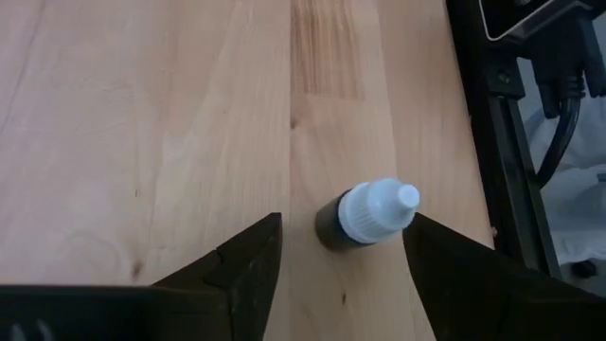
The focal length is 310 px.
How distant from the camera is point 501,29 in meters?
0.15

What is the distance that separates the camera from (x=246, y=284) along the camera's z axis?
0.06 metres

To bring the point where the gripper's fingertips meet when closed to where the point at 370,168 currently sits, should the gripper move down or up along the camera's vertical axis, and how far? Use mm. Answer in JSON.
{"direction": "up", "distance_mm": 21}

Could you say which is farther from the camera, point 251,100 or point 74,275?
point 251,100

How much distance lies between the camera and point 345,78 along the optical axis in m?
0.14

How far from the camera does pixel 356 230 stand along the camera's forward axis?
0.277ft

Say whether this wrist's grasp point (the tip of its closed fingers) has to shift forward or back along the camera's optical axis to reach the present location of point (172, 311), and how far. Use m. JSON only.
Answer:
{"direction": "back", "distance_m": 0.074}

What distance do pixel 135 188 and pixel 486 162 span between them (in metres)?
0.15

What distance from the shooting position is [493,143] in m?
0.15

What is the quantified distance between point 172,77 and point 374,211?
91mm

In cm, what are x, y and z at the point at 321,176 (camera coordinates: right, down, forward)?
(0.6, 0.1, 12.2)

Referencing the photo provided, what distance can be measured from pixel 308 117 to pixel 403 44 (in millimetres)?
72

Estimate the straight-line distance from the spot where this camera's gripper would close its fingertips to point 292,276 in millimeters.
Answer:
23

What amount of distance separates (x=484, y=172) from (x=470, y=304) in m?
0.11

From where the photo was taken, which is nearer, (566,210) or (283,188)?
(283,188)

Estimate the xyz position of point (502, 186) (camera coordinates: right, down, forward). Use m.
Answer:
(0.093, 0.006, 0.144)

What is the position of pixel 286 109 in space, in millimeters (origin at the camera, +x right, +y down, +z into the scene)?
(-8, -26, 126)

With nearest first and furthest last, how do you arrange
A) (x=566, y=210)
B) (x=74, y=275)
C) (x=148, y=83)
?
(x=74, y=275) → (x=148, y=83) → (x=566, y=210)

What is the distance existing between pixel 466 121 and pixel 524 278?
109 mm

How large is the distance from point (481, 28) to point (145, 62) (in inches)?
6.33

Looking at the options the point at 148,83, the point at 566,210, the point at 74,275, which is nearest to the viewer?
the point at 74,275

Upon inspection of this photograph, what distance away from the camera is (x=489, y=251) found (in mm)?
74

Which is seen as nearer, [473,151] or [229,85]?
[229,85]

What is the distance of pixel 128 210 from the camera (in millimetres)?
99

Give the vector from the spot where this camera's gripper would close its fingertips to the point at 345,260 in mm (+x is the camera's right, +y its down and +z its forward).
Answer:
(5, 13, 5)

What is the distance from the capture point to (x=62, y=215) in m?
0.09

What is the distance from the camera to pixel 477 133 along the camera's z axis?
0.508 ft
